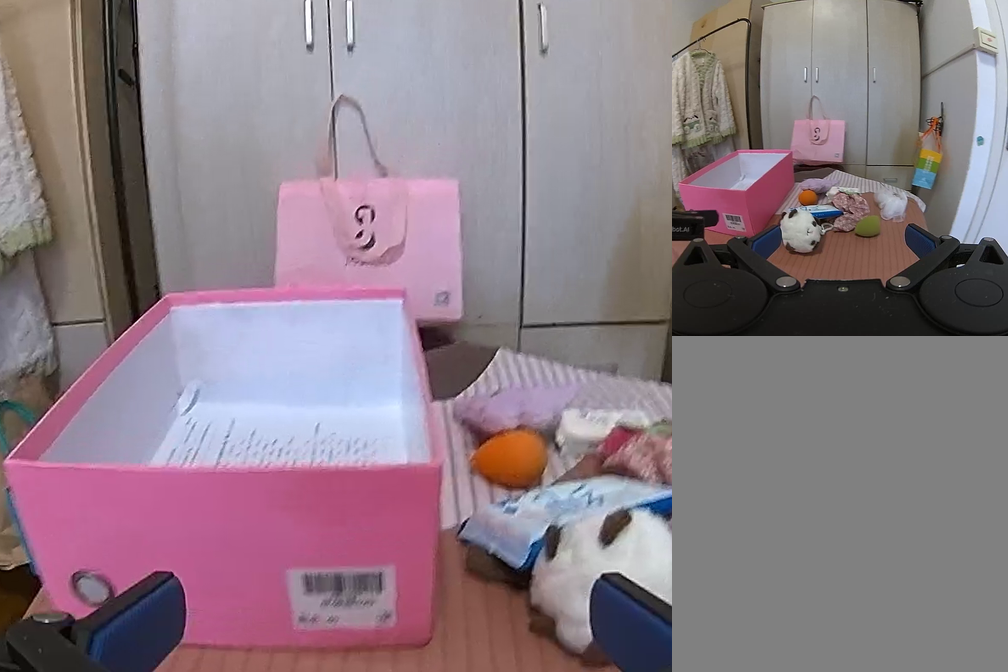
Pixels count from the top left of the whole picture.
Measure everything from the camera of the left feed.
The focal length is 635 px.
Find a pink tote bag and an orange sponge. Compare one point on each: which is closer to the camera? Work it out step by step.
Pink tote bag: pixel (371, 239), depth ≈ 103.8 cm
Orange sponge: pixel (510, 456), depth ≈ 43.2 cm
Depths: 43.2 < 103.8
Closer: orange sponge
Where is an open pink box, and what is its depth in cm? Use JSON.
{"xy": [239, 518], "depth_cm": 26.7}
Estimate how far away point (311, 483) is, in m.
0.259
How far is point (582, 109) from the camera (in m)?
1.052
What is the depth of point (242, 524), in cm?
26.8
